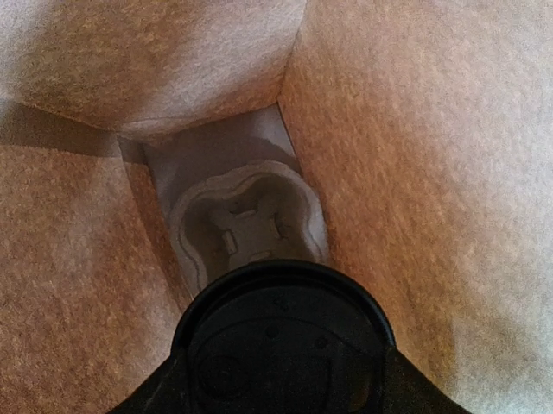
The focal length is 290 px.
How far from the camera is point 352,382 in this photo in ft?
0.233

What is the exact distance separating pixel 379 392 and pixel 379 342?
0.016 meters

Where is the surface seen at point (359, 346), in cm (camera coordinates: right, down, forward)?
(2.3, 4.0, 7.9)

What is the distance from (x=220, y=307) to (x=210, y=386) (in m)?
0.025

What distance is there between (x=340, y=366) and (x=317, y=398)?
1.1cm

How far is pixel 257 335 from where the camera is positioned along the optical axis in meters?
0.082

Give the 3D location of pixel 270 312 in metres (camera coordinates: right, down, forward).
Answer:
(-0.004, 0.031, 0.086)

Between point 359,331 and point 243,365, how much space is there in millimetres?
36

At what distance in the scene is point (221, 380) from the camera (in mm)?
74

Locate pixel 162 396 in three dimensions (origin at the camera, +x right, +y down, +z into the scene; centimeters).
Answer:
(-3.1, 4.9, 6.2)

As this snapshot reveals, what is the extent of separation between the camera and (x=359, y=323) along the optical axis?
84mm

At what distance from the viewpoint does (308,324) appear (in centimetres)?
8.4

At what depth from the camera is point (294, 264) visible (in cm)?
9.1

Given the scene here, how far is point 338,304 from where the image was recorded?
0.289 feet

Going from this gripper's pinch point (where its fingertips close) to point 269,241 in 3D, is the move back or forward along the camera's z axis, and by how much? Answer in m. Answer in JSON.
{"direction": "forward", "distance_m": 0.111}

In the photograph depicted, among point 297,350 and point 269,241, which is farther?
point 269,241

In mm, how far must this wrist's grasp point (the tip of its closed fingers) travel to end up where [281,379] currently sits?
20

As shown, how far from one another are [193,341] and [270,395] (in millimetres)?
29

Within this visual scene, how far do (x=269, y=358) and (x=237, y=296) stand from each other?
23 millimetres

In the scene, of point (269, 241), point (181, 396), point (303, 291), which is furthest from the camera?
point (269, 241)

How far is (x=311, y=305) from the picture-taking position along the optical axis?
8.7cm

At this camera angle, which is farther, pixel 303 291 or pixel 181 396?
pixel 303 291

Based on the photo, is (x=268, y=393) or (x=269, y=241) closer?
(x=268, y=393)

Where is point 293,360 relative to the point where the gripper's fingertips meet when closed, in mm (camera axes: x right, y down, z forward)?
(2, -10, -16)

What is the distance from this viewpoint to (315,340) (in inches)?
3.18

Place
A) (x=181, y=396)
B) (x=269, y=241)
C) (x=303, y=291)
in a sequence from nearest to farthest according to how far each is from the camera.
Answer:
(x=181, y=396) < (x=303, y=291) < (x=269, y=241)
